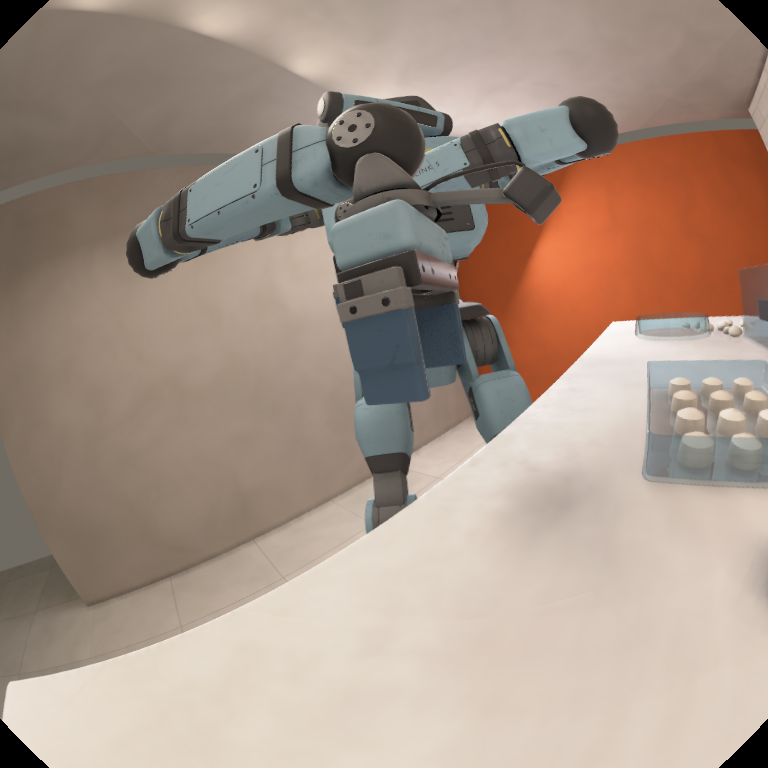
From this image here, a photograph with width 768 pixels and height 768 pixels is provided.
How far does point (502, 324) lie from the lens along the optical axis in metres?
2.678

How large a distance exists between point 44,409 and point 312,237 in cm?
177.9

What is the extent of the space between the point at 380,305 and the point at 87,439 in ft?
5.224

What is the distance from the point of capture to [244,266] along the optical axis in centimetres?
145.5

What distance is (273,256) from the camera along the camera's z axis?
156.3 cm

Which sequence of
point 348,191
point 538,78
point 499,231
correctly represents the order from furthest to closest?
1. point 499,231
2. point 538,78
3. point 348,191

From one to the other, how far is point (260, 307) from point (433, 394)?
1.504 meters

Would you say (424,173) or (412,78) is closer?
(424,173)

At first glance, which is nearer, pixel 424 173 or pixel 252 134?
pixel 424 173

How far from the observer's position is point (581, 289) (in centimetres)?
203.6

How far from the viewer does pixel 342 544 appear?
1.364 metres

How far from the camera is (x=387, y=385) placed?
6.64 inches

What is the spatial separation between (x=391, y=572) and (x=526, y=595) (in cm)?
8.1

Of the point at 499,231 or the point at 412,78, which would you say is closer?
the point at 412,78

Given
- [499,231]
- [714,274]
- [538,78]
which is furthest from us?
[499,231]

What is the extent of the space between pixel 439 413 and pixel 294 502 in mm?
1385

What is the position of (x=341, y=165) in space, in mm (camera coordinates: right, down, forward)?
(-30, -152, 175)

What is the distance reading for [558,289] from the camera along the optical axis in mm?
2185

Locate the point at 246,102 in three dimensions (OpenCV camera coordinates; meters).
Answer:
(-0.632, -1.293, 0.883)

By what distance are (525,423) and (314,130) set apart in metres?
0.365

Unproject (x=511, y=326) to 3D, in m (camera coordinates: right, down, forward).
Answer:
(1.168, -0.527, 2.615)

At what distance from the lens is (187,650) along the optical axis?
0.099 m

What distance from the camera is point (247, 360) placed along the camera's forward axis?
1.492m
